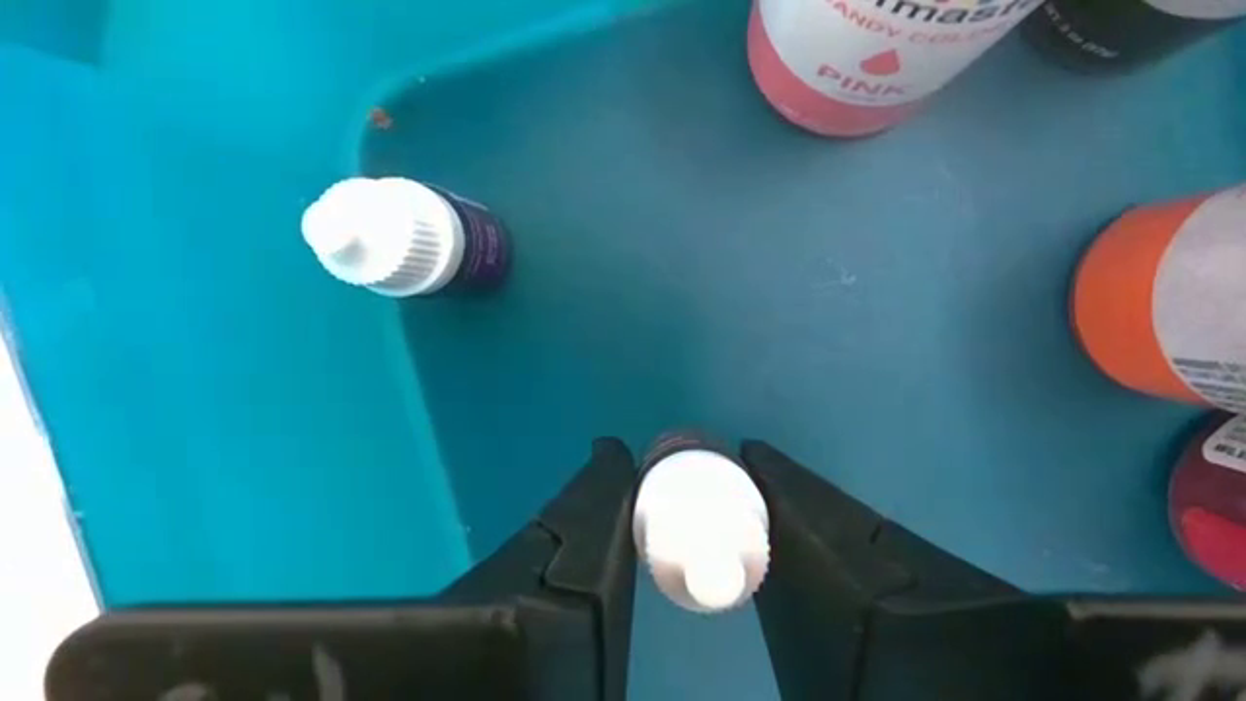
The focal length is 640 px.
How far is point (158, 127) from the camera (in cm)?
8.4
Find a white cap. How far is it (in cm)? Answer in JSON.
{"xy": [382, 226], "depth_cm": 8.4}
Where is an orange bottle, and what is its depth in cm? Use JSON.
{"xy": [1161, 273], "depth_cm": 9.3}
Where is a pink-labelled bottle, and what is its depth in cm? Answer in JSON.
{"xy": [849, 57], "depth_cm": 8.3}
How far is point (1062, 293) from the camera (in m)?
0.119
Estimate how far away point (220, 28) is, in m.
0.089
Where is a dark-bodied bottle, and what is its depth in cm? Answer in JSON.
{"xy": [1100, 36], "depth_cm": 10.4}
